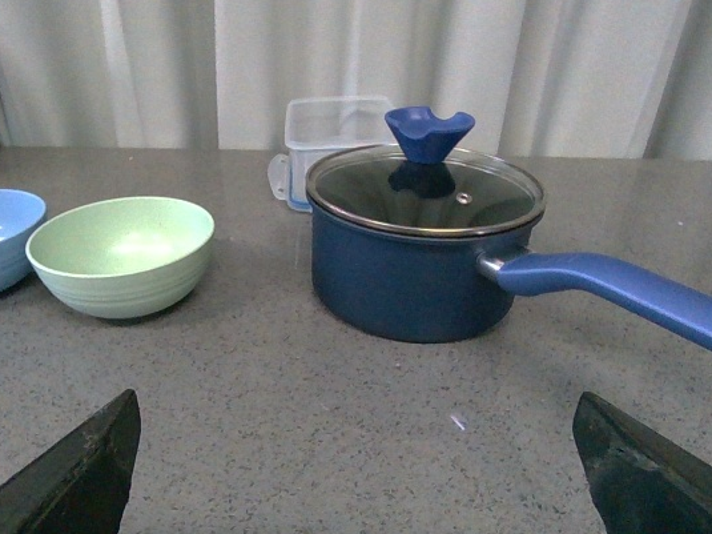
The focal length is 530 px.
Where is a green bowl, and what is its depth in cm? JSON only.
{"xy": [120, 259], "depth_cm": 44.0}
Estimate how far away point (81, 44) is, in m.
0.708
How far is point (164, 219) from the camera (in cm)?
44.1
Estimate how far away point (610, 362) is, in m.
0.346
